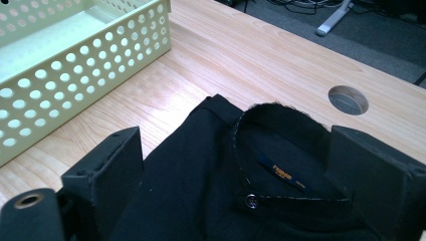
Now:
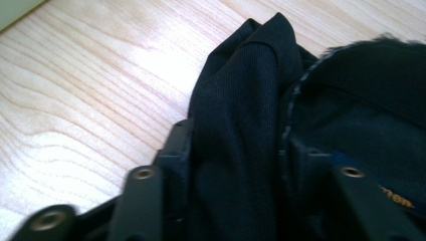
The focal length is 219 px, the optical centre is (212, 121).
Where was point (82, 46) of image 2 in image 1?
[129, 109]
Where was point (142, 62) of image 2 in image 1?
[157, 116]
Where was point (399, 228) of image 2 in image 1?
on the gripper
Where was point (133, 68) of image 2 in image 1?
[152, 119]
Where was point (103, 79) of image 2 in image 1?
[138, 124]
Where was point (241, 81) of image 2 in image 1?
[198, 121]
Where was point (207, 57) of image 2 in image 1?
[189, 113]
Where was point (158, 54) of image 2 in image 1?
[165, 112]
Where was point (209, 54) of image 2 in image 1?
[190, 112]
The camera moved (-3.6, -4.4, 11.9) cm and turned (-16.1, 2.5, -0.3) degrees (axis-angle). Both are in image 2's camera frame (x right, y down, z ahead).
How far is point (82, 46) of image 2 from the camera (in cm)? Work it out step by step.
Same point in image 1: (129, 109)
Lens distortion: small
Corrected for the turn = (129, 109) rotated by (16.1, -2.5, 0.3) degrees = (113, 43)
Shift in x = 113 - 82 = 31 px
Pixels from centre = 113 - 212 = -99 px
Depth = (focal length × move right - pixels from centre × move ahead) / shift = (219 × (-3.6) - (-99) × 11.9) / 31 = (-788.4 - (-1178.1)) / 31 = 389.7 / 31 = 12.6 cm
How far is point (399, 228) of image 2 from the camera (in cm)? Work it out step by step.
Same point in image 1: it moves with the camera, so can't triangulate
Depth by eye ≈ 4.8 cm
